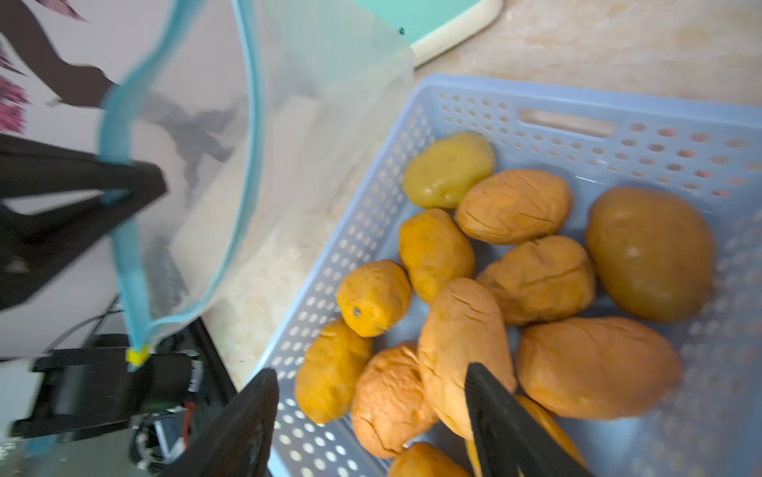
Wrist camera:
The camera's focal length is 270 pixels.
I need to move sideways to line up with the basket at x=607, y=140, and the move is 17.6 cm to the right.
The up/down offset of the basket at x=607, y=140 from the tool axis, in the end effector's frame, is 5.4 cm up.
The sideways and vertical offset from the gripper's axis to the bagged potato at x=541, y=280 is 11.7 cm to the right and 2.5 cm down.
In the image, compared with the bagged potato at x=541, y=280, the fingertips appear lower.
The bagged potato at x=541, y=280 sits 15.1 cm from the gripper's fingertips.
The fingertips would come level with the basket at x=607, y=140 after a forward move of 14.6 cm.
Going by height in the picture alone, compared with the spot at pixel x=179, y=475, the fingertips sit higher.
